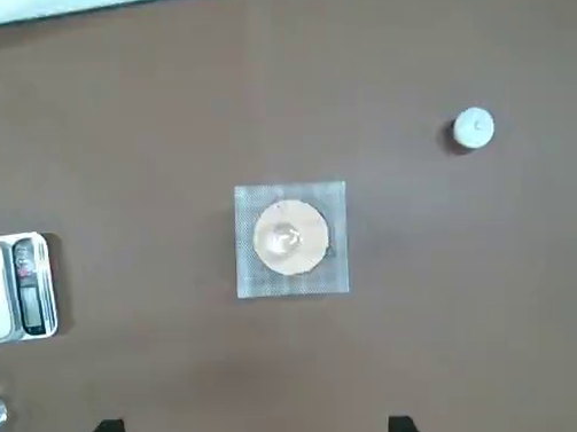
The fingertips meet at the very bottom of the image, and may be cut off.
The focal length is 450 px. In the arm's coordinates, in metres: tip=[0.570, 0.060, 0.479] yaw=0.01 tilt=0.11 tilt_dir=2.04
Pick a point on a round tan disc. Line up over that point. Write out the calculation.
Round tan disc: pixel (290, 232)
Going straight down, the gripper lands at: (297, 297)
Gap right in the picture ≈ -0.003 m
Gap up in the picture ≈ 0.085 m
Picture right, in the arm's axes = (cos(yaw), sin(yaw)) = (cos(0.01), sin(0.01)) = (1.000, 0.010)
Picture up, in the arm's axes = (-sin(yaw), cos(yaw)) = (-0.010, 1.000)
Move = gap right × picture right + gap up × picture up = -0.003 × (1.000, 0.010) + 0.085 × (-0.010, 1.000) = (-0.004, 0.085) m
Target = tip + move = (0.570, 0.060) + (-0.004, 0.085) = (0.566, 0.145) m
Distance to move = √((-0.004)² + 0.085²) = 0.085 m
Lined up already (within 0.02 m)? 0.085 ≥ 0.02, so no
